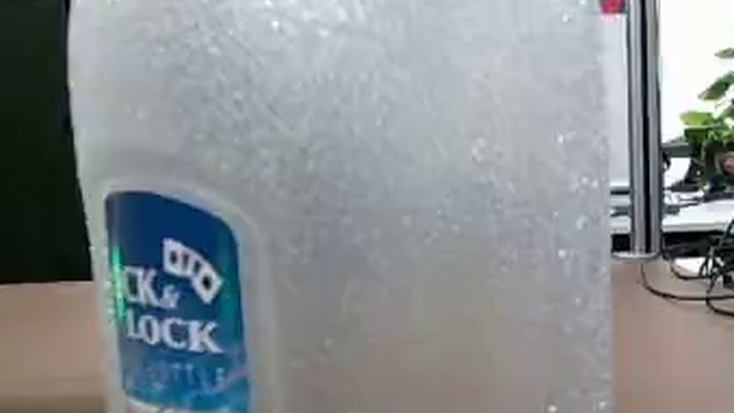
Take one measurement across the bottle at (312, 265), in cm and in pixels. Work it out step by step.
Real span ≈ 8.1 cm
Edges: (94, 271), (609, 257)
Apparent span = sqrt((609 - 94)^2 + (271 - 257)^2) = 515 px
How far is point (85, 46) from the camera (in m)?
0.125
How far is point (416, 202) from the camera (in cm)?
11.4
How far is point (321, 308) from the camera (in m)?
0.114
